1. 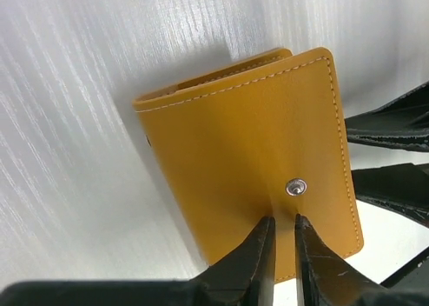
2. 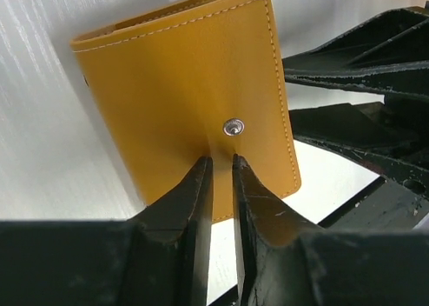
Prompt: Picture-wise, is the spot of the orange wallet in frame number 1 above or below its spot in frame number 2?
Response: below

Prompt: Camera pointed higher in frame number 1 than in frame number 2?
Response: yes

